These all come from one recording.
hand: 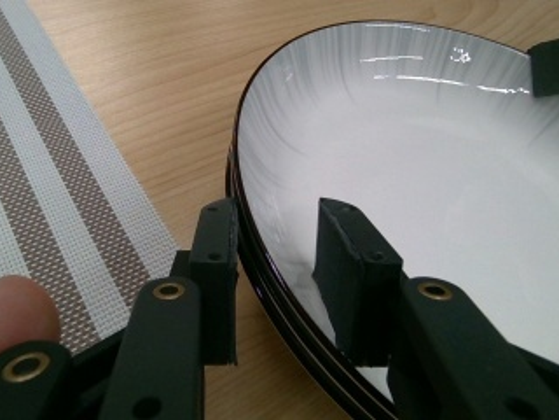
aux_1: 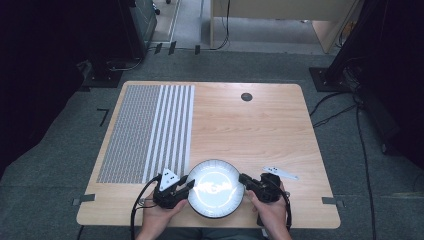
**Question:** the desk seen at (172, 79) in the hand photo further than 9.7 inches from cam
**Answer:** no

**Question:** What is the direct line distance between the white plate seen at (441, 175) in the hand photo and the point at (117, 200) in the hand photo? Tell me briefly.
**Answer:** About 5.4 inches.

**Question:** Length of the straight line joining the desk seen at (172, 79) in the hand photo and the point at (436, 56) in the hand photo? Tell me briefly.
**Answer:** Around 5.0 inches, point to point.

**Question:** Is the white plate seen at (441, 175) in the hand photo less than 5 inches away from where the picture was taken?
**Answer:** no

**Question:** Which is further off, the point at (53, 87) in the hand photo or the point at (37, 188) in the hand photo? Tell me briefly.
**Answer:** The farther one is the point at (53, 87) in the hand photo.

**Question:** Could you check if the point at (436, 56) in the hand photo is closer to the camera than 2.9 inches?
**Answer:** no

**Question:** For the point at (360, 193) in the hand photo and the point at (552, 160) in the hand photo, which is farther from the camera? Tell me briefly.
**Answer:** The point at (552, 160) in the hand photo, it's more distant.

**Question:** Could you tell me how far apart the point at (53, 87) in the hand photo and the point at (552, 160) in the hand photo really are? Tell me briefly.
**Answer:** 9.2 inches

